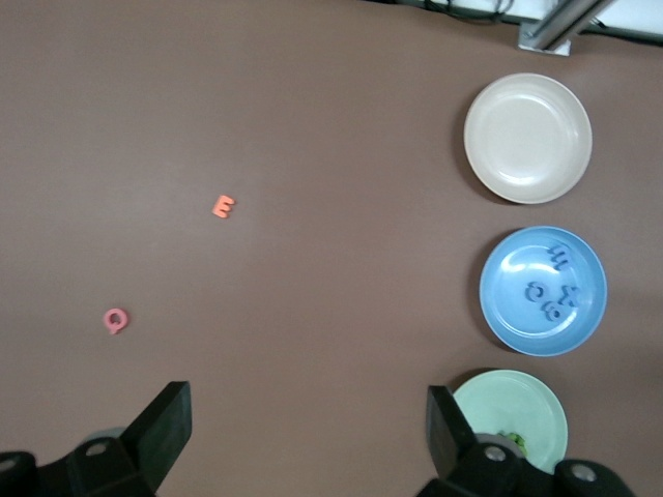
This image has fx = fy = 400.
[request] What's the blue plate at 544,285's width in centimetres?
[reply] 19.1
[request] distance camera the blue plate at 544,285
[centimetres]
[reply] 62.2
